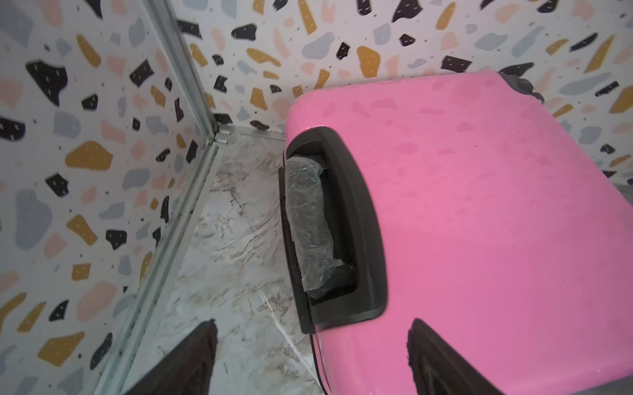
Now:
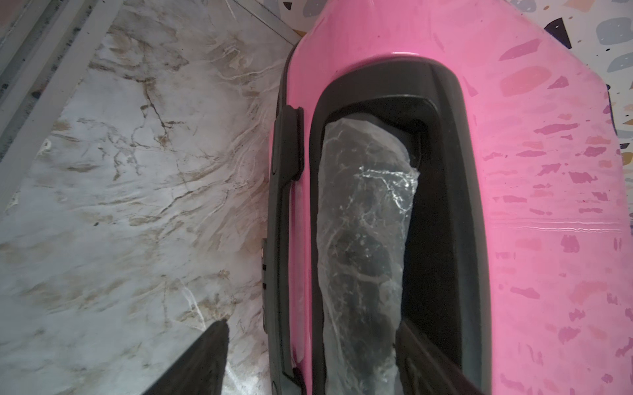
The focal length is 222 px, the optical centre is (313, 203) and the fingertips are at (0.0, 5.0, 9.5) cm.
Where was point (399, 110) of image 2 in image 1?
[310, 148]
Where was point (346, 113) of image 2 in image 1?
[291, 158]
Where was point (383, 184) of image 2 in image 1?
[303, 174]
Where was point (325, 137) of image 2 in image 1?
[285, 170]
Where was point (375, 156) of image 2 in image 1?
[295, 166]
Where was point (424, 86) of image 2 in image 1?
[312, 136]
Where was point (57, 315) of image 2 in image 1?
[202, 309]
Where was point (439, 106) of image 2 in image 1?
[321, 139]
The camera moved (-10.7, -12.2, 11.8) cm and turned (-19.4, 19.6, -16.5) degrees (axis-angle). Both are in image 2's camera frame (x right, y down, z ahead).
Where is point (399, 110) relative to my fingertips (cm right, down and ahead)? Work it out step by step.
Match in image 1: (310, 148)
Lens distortion: small
With the camera's turn undone = (310, 148) rotated by (19.4, -19.6, 16.5) degrees = (256, 41)
Parallax in x = 256 - 399 = -143 px
Pixels from centre = 256 - 313 = -57 px
Depth = (focal length · move right - pixels from centre · move ahead) / parallax = (222 · (-10.7) - (-57) · 11.8) / (-143) = (-2375.4 - (-672.6)) / (-143) = -1702.8 / (-143) = 11.9 cm
Right of the camera ≈ 4.7 cm
Down from the camera ≈ -4.7 cm
Offset = (right, down, depth) - fingertips = (4.7, -4.7, 11.9) - (0.0, 5.0, 9.5) = (4.7, -9.7, 2.4) cm
If I closed now, would that point be between the fingertips? no
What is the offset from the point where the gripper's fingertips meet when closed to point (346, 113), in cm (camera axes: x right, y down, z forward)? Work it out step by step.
Match in image 1: (291, 158)
Lens distortion: small
With the camera's turn undone = (291, 158) rotated by (19.4, -19.6, 16.5) degrees = (229, 43)
Parallax in x = 229 - 346 = -117 px
Pixels from centre = 229 - 313 = -84 px
Depth = (focal length · move right - pixels from centre · move ahead) / parallax = (222 · (-10.7) - (-84) · 11.8) / (-117) = (-2375.4 - (-991.2)) / (-117) = -1384.2 / (-117) = 11.8 cm
Right of the camera ≈ 1.8 cm
Down from the camera ≈ -4.6 cm
Offset = (right, down, depth) - fingertips = (1.8, -4.6, 11.8) - (0.0, 5.0, 9.5) = (1.8, -9.6, 2.3) cm
If I closed now, would that point be between the fingertips? no
